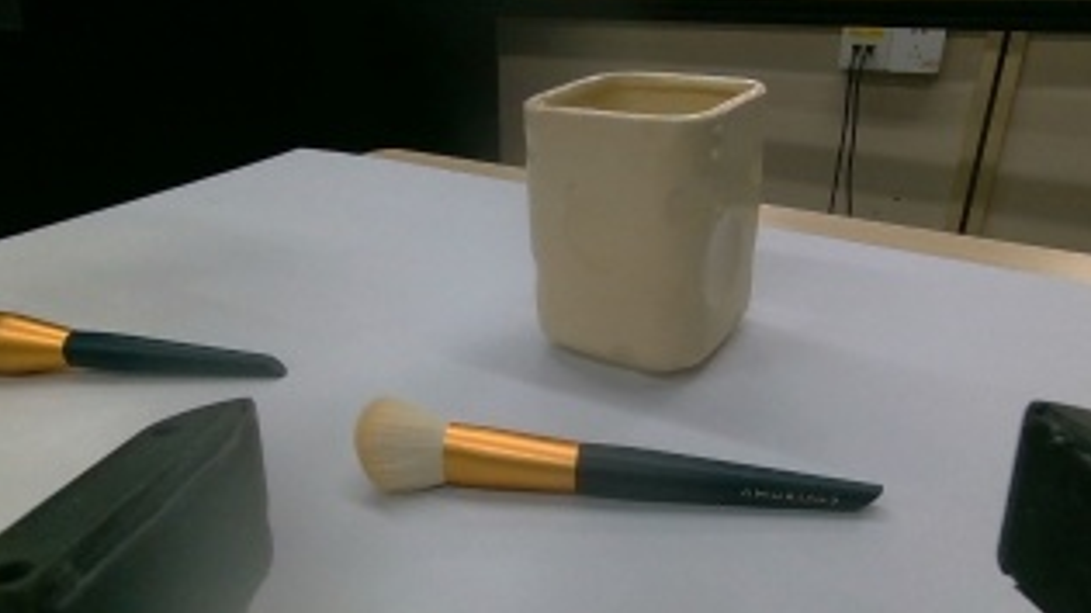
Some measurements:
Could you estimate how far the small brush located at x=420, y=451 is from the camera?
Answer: Around 25.3 cm.
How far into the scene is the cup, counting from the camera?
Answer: Around 26.8 cm.
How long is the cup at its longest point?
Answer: Around 13.4 cm.
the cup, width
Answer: Around 9.5 cm.
